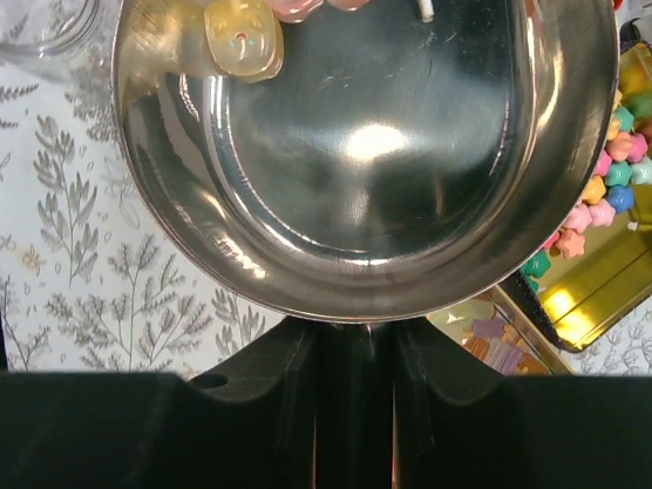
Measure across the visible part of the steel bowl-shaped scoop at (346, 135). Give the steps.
True span ≈ 11.4 cm
Edge pixels: (123, 135), (603, 135)
Apparent span = 603 - 123 = 480 px
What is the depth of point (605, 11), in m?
0.110
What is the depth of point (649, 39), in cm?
36.7
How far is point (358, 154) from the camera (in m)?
0.133
